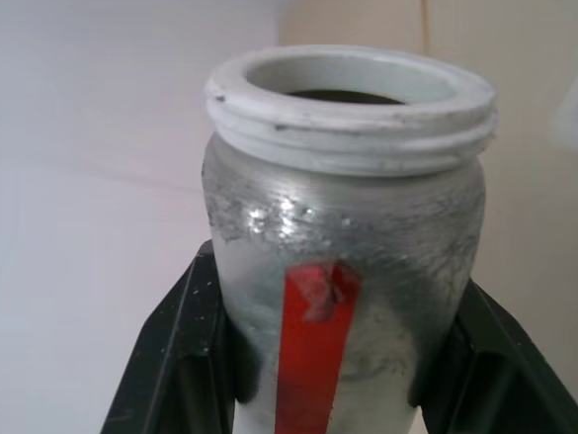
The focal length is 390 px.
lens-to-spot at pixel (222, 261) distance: 6.1cm
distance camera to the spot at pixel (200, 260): 7.5cm
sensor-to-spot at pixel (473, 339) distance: 6.2cm
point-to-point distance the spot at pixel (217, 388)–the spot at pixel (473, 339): 4.2cm
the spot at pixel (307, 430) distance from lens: 6.6cm
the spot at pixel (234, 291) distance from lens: 6.0cm
